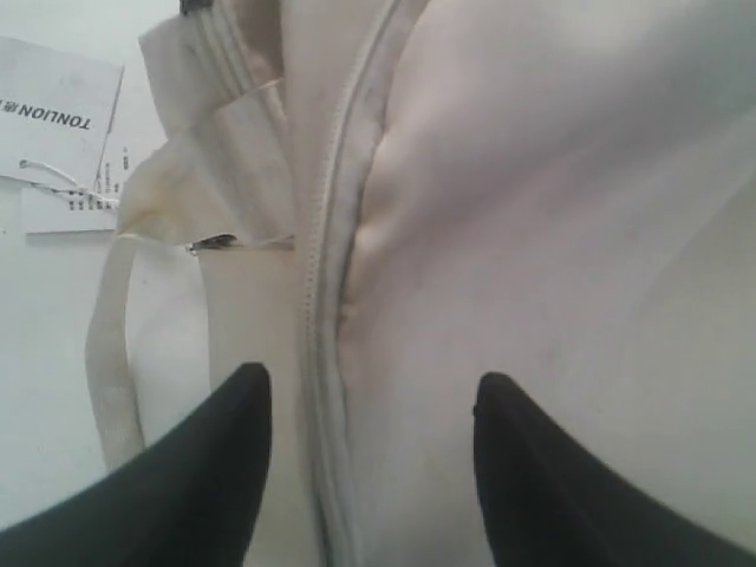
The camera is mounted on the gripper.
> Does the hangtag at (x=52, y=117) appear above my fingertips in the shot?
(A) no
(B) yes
(B)
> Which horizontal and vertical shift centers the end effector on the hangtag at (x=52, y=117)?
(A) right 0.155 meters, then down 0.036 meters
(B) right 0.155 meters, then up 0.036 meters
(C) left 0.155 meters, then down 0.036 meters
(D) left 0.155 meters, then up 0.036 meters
(D)
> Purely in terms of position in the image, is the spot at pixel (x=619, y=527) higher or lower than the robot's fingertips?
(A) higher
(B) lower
(B)
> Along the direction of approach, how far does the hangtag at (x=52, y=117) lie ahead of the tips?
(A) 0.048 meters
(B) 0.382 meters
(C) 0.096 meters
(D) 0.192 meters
(D)
